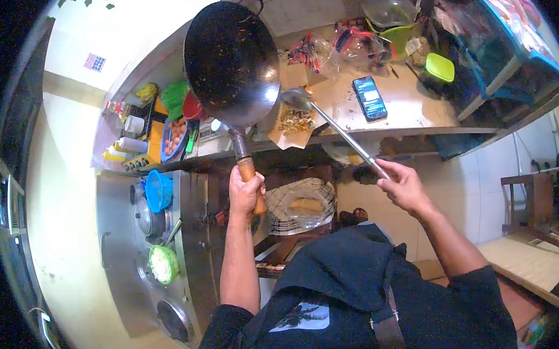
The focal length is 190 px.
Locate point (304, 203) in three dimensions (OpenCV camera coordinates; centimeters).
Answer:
(12.2, 14.6, 95.1)

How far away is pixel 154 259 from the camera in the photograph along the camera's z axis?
87.9cm

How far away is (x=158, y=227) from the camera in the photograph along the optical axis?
3.239 feet

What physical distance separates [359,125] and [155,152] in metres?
1.032

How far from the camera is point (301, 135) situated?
639 mm

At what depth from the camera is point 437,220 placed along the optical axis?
260 millimetres

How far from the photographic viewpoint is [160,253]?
2.863ft

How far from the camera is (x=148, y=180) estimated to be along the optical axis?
92.7 cm

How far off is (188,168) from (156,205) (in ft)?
0.991

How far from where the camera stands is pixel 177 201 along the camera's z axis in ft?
3.123

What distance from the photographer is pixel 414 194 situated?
0.291 meters

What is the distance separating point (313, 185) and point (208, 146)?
1.810 ft

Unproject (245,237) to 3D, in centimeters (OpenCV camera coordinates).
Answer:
(-7.8, 14.0, 41.2)

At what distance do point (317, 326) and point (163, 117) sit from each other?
1107mm

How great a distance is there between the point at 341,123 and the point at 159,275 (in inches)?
47.50

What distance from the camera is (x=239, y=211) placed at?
40.9cm

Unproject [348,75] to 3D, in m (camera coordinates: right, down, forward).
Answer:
(0.251, -0.374, 0.620)

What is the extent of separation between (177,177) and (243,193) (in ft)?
2.380
